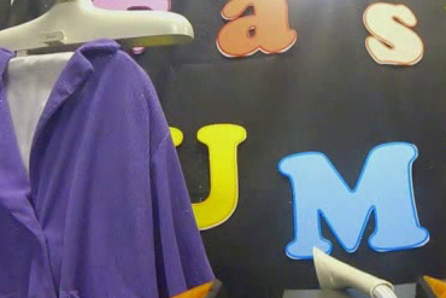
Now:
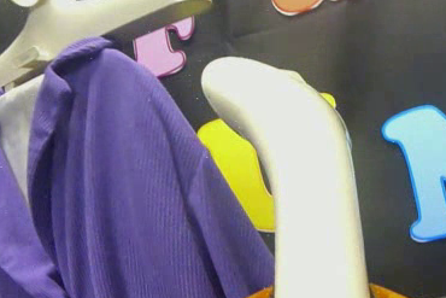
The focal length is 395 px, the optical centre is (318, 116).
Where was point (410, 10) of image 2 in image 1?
[324, 74]
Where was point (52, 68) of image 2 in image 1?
[80, 51]
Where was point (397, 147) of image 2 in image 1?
[287, 180]
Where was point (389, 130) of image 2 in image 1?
[284, 166]
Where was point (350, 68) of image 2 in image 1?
[263, 111]
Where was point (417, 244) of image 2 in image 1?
[290, 260]
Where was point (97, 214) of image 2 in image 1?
[86, 156]
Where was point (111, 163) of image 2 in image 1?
[107, 125]
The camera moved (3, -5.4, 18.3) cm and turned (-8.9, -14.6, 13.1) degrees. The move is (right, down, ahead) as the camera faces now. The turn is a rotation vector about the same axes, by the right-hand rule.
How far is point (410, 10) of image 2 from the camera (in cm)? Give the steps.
Same point in image 1: (324, 74)
Lens distortion: too large to triangulate
Depth by eye ≈ 80.0 cm
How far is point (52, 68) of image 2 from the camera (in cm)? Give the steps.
Same point in image 1: (80, 51)
Lens distortion: too large to triangulate
Depth by eye ≈ 28.3 cm
